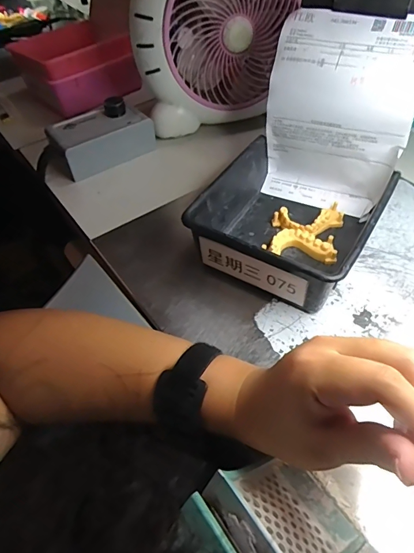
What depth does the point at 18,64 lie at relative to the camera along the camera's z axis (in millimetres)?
711

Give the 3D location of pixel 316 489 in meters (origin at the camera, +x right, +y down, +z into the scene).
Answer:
(0.076, 0.147, 0.277)

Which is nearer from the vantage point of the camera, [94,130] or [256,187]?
[256,187]

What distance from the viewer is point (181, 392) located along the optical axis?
28.2cm

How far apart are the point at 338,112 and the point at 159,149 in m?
0.276

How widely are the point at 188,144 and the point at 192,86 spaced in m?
0.079

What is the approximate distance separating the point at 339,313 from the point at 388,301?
51mm

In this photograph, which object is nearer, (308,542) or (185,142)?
(308,542)

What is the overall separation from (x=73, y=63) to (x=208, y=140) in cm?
27.0

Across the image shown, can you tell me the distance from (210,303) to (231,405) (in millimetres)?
145

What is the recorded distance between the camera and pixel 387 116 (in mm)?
387

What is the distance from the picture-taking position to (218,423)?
0.877 feet

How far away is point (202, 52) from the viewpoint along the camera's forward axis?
1.771 ft

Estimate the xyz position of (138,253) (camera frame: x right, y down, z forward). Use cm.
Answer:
(-7.8, -2.6, 45.1)

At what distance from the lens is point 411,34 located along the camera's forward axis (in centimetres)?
36.5

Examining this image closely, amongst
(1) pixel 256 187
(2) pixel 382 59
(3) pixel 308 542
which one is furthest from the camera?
(1) pixel 256 187

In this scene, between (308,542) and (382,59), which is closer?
(308,542)

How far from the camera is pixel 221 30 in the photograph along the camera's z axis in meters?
0.513

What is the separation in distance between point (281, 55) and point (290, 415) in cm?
36.6

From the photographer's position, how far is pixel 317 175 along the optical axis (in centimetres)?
47.6

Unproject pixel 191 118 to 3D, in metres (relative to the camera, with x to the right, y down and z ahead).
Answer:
(-0.023, -0.233, 0.591)

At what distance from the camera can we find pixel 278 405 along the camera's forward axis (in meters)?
0.231

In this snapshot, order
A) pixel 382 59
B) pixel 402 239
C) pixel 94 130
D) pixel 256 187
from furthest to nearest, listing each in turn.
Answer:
pixel 94 130, pixel 256 187, pixel 402 239, pixel 382 59
